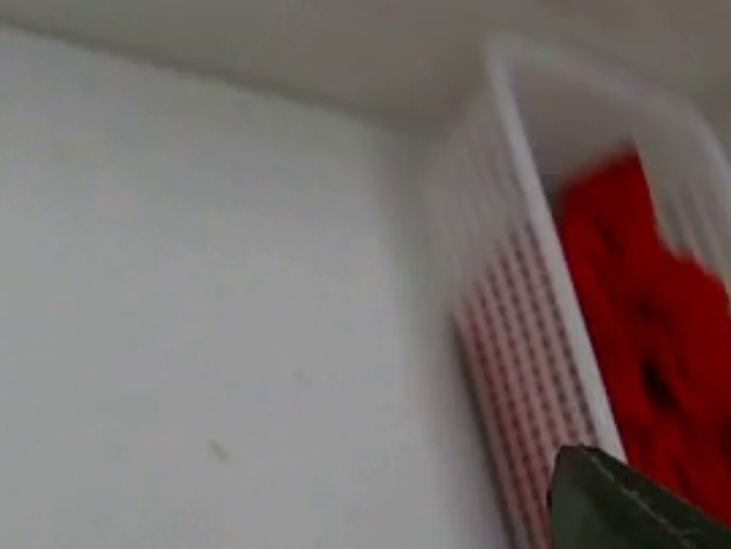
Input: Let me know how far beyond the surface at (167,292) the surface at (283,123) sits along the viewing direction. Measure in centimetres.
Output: ~11.6cm
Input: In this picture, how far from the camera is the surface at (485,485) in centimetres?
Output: ~61.6cm
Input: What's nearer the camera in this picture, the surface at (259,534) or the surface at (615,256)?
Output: The surface at (259,534)
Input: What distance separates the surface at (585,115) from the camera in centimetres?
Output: ~71.5cm
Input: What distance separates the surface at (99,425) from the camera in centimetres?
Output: ~45.4cm
